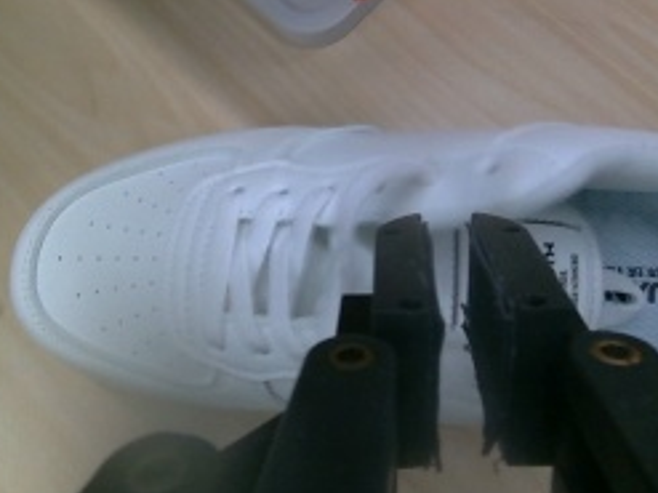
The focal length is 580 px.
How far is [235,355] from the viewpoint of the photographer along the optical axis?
178 millimetres

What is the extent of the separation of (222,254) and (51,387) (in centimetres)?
12.4

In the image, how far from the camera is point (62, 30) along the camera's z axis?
0.281 metres

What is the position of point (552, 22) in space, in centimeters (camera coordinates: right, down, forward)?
(10.0, -10.0, 24.7)

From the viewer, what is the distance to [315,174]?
172 mm

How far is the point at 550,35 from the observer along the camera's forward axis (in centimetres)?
24.6

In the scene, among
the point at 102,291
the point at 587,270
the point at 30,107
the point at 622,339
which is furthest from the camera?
the point at 30,107

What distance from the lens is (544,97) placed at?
241mm

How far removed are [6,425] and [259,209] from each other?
0.158 metres

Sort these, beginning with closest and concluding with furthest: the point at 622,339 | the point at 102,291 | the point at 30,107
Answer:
1. the point at 622,339
2. the point at 102,291
3. the point at 30,107

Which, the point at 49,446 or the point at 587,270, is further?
the point at 49,446

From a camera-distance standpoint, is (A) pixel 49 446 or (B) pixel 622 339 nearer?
(B) pixel 622 339

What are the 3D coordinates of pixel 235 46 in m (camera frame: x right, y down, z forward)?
(-0.042, -0.091, 0.266)

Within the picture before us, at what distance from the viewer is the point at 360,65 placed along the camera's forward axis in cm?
25.6

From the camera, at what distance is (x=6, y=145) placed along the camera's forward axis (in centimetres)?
27.5

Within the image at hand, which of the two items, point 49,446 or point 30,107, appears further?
point 30,107

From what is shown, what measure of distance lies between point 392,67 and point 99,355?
0.163 m

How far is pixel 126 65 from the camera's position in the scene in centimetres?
27.3

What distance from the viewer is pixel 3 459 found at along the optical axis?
0.250 metres

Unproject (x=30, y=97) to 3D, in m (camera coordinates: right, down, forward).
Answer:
(-0.135, -0.068, 0.278)

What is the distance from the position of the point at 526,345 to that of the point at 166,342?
13.5 cm

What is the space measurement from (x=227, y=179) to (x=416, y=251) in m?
0.103

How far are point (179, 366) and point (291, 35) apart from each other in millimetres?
152
